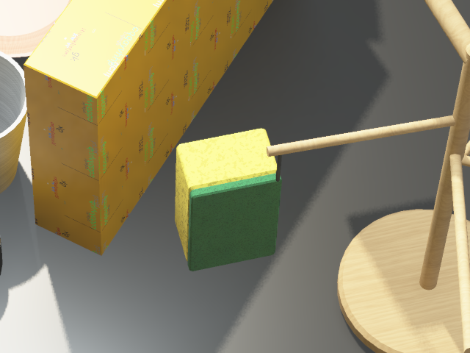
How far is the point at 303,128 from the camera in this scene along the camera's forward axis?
5.217 ft

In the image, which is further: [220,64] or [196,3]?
[220,64]

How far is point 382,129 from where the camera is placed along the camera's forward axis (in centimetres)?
133.3

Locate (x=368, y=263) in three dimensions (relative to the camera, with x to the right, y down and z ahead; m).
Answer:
(0.091, 0.059, 1.512)

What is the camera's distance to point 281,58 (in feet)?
5.329

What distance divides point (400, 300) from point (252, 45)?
0.244m

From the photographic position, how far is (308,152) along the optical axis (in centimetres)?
157.9

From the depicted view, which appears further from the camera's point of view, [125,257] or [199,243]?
[125,257]

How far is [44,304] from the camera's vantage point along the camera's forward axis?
150.2cm

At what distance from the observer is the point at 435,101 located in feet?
5.274

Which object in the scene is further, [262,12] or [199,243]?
[262,12]

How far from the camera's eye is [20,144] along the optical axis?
1520 mm

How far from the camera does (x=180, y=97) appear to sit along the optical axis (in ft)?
5.041

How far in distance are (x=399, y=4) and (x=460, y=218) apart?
38.2 cm

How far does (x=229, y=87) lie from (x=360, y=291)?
0.655ft

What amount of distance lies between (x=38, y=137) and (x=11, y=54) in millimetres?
160

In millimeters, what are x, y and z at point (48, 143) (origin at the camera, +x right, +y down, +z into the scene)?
(-122, -21, 1442)
